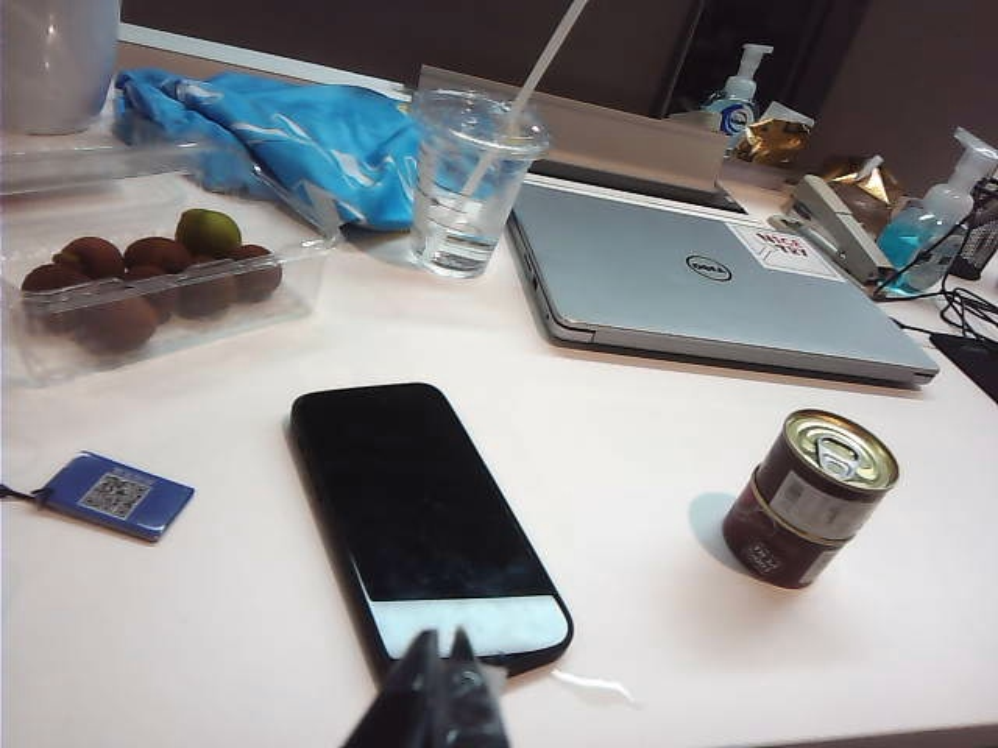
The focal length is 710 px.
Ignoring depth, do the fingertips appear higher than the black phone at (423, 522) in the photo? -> no
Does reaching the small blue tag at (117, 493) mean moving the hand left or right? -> left
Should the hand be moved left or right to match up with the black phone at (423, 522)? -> left
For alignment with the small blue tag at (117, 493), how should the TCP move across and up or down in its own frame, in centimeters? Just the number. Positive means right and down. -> -15.3, 10.3
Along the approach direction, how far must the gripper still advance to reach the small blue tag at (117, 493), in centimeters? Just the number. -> 16.4
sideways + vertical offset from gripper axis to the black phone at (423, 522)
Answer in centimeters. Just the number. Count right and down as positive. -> -3.2, 12.9
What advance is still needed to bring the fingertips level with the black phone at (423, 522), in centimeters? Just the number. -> 17.7
